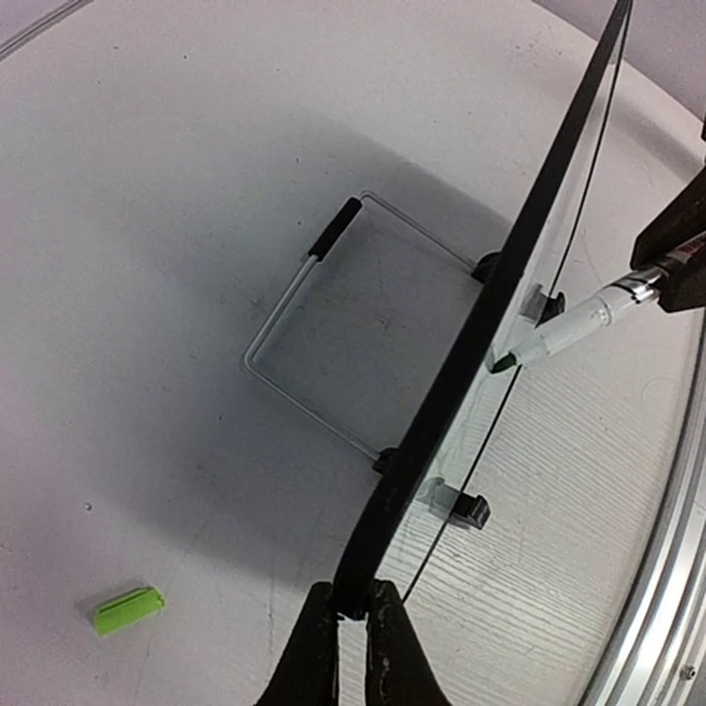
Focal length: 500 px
Sideways and up-down adjustment to point the claw at the small green marker cap at pixel (143, 602) in cm? No need to be exact. -> left by 12; down by 14
